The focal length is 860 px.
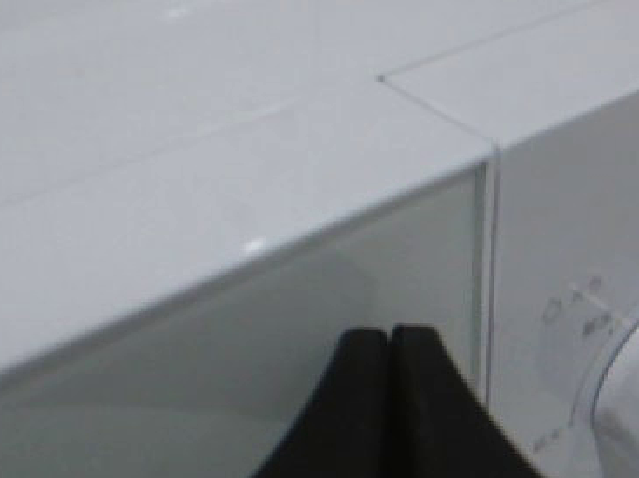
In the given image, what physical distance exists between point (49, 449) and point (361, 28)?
92 mm

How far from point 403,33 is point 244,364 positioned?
0.073m

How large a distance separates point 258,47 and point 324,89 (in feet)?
0.070

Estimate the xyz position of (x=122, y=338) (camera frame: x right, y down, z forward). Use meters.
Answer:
(-0.022, 0.011, 0.103)

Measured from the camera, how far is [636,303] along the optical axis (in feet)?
0.547

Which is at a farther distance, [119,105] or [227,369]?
[119,105]

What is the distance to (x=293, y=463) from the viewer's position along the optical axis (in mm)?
85

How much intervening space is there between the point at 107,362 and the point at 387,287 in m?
0.040

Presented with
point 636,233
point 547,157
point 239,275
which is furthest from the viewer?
point 636,233

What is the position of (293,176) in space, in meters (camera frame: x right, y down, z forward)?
(-0.004, -0.009, 0.120)

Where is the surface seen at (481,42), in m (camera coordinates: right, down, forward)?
(0.029, -0.036, 0.152)

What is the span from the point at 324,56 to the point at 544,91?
3.9cm

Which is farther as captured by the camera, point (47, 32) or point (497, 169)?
point (47, 32)

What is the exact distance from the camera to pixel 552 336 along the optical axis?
0.154 metres

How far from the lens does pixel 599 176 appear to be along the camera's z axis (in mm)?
140

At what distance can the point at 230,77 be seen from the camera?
5.73 inches

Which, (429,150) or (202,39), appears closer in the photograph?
(429,150)

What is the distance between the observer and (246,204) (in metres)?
0.115

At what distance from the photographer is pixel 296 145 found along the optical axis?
126 millimetres

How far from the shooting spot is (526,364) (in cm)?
15.4

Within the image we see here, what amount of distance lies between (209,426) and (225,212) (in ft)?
0.092

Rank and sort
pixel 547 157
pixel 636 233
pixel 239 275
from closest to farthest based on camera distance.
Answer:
pixel 239 275
pixel 547 157
pixel 636 233

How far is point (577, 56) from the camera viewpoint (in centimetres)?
14.4
